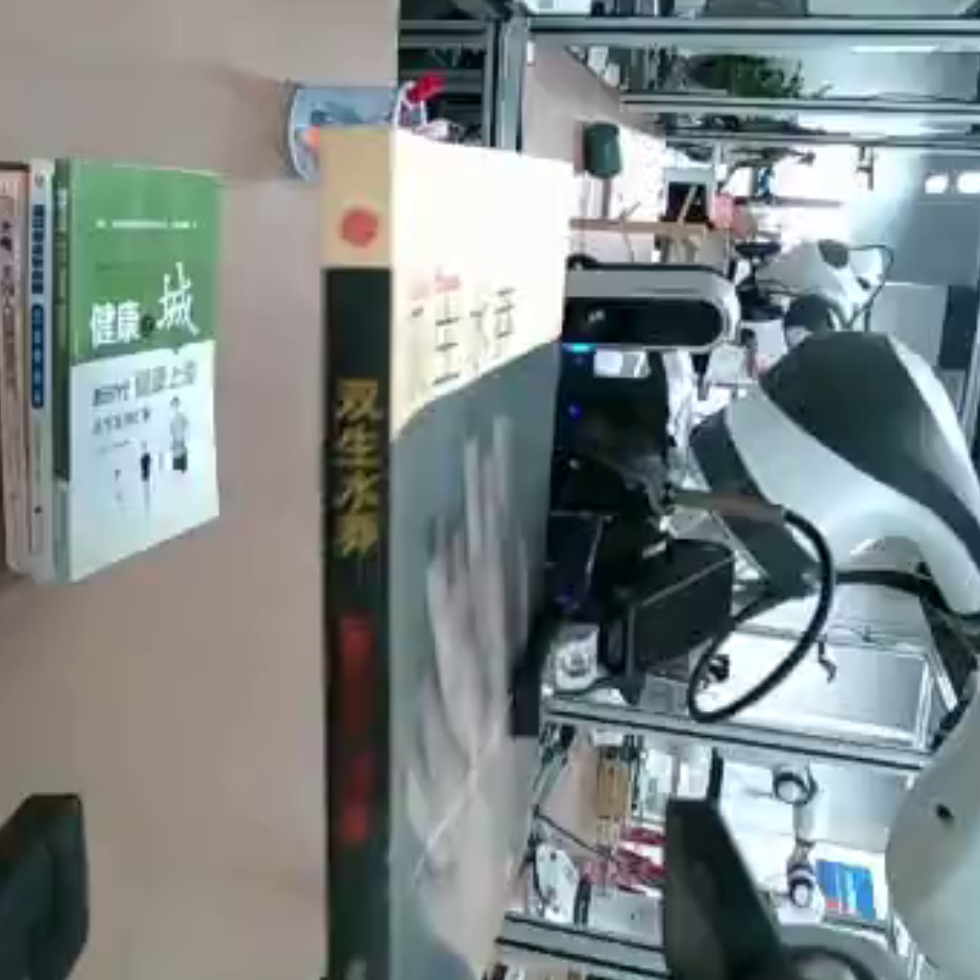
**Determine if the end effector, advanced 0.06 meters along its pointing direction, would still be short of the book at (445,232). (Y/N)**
N.

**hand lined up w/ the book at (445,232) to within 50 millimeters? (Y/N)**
N.

